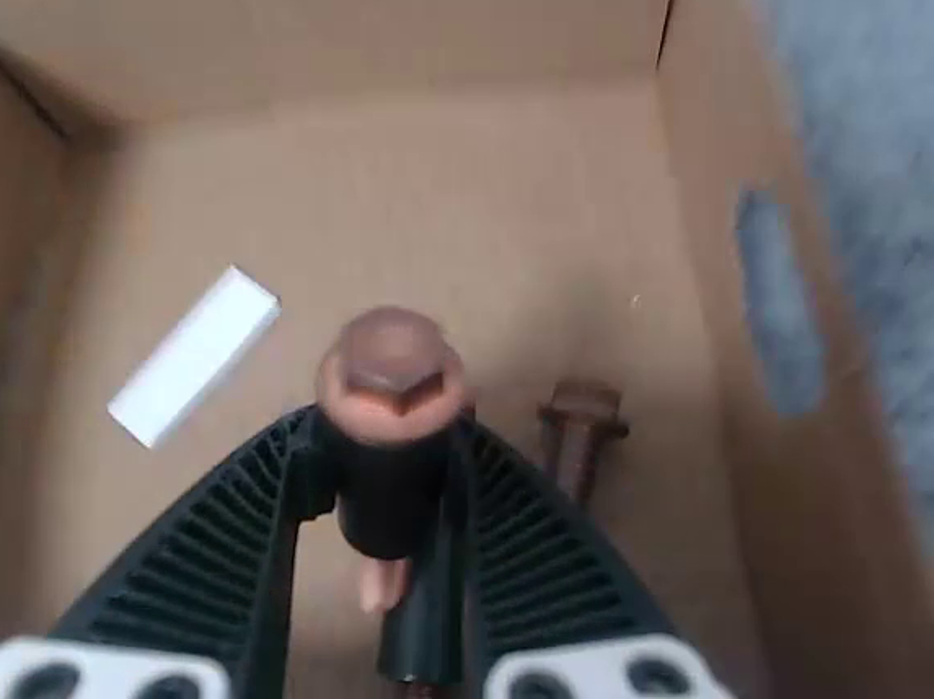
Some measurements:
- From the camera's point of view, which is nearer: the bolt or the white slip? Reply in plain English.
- Between the bolt and the white slip, the one closer to the camera is the bolt.
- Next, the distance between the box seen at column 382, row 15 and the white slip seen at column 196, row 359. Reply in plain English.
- The segment joining the box and the white slip has a length of 10.7 cm.
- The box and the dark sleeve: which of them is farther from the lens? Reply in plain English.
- Comparing how far the box and the dark sleeve are from the camera, the farther is the box.
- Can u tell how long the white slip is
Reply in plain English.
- The span of the white slip along its longest direction is 5.2 cm.
